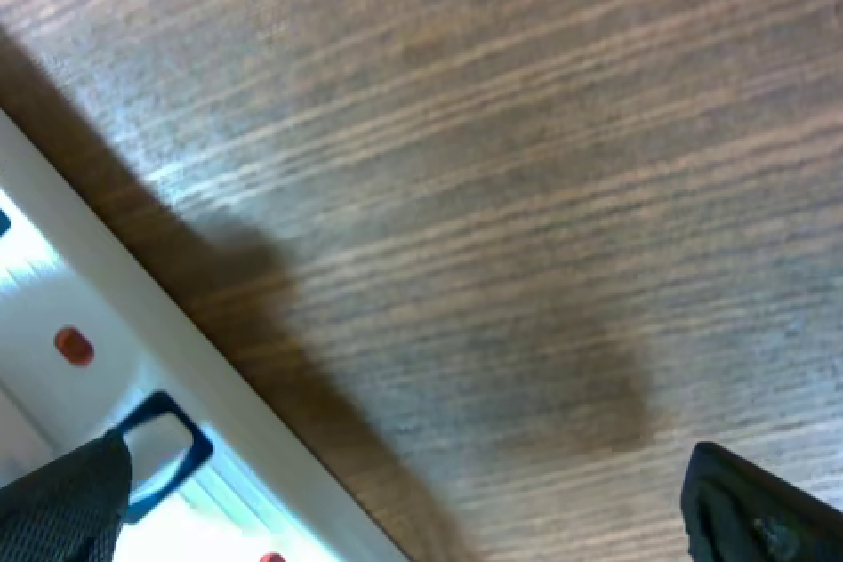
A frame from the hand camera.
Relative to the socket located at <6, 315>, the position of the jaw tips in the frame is lower.
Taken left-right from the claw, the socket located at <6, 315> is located 7 centimeters to the left.
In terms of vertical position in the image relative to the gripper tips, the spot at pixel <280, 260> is further up.
